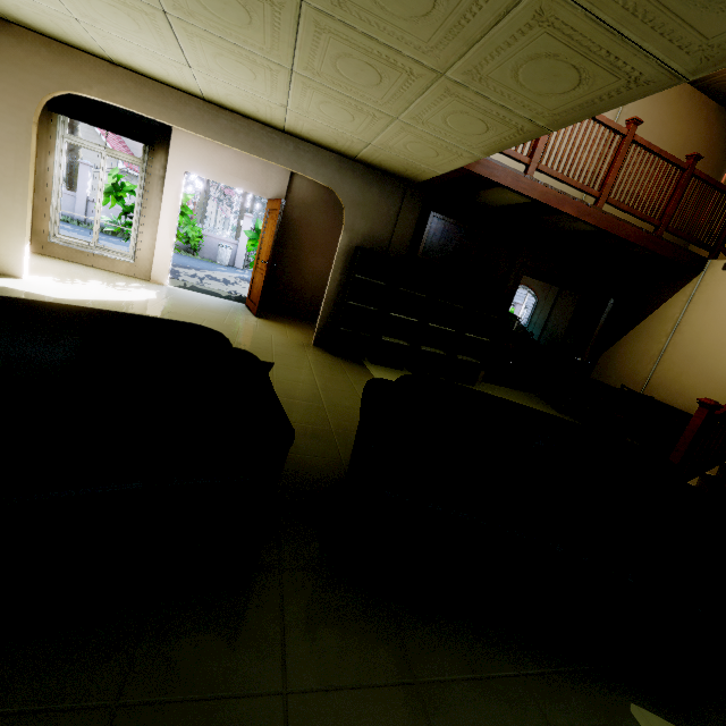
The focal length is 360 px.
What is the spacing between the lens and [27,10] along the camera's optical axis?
11.7 feet

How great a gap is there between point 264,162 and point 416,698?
7610 mm

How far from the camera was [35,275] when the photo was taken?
5.08m

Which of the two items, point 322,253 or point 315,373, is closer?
point 315,373

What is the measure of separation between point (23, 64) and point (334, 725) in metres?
6.58

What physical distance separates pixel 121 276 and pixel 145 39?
429cm

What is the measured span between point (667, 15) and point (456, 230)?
4.31 metres

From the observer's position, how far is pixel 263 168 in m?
6.77

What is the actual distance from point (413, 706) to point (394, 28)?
3386 millimetres

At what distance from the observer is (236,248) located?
17469mm

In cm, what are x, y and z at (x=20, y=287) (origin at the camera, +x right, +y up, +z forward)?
(-414, 91, 439)

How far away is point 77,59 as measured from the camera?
4.20 metres

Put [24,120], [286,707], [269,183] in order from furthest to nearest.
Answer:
[269,183] → [24,120] → [286,707]

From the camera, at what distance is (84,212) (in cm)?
1553

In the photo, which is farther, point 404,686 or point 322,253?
point 322,253

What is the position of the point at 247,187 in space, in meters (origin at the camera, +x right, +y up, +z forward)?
(-2.16, 3.29, 6.81)

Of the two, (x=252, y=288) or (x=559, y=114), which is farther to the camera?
(x=252, y=288)

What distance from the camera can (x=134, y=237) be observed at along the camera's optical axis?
6.64 meters

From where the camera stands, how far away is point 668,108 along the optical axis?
241 inches

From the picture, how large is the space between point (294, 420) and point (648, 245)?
544 cm

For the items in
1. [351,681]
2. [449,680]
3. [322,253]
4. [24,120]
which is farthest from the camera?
[322,253]

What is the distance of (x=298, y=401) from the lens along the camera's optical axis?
360cm

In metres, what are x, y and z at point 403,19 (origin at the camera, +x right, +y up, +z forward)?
(0.23, 1.99, 2.11)
